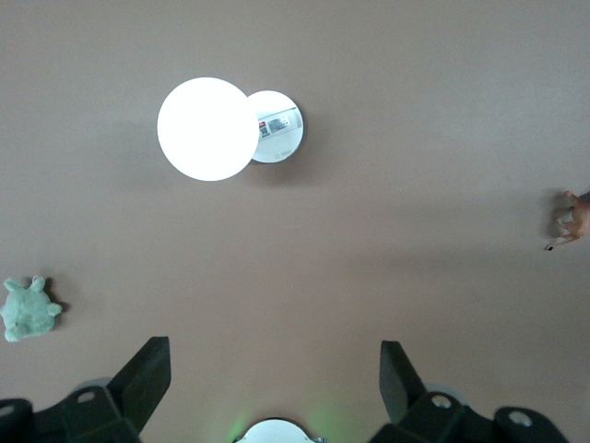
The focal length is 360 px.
The white round-headed stand at x=207, y=128 sits 41.6 cm from the camera.
In this photo, of the lion statue at x=572, y=218 and point x=282, y=419, the more distant one is point x=282, y=419.
The green plush toy at x=25, y=310 sits 66.0 cm from the camera.
The camera is separated from point x=79, y=260 by 68.6 cm.
Looking through the camera, point x=529, y=206 is about 64.4 cm away.
